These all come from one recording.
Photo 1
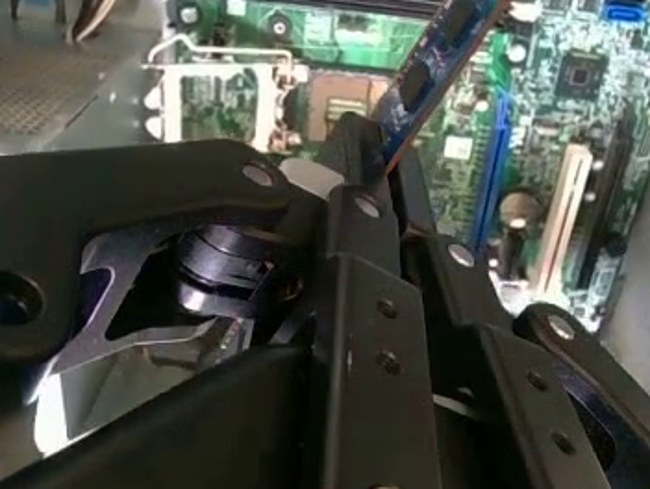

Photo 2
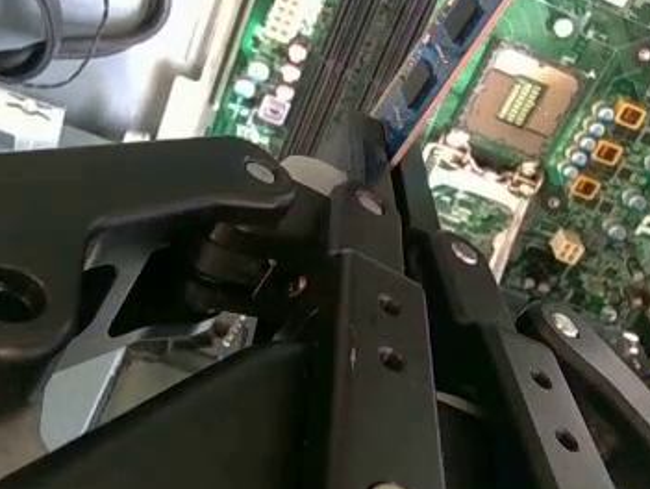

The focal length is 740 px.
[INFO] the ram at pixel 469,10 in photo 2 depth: 14.6 cm
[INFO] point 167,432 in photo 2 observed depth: 7.1 cm
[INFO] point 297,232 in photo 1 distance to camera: 11.7 cm
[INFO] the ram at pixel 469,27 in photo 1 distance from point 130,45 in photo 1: 23.2 cm
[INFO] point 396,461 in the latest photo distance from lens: 7.0 cm
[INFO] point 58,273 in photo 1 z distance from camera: 7.6 cm
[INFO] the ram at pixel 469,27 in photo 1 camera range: 13.8 cm
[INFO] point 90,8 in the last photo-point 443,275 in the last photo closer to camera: point 443,275 in the last photo
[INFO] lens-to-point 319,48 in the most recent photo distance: 29.0 cm
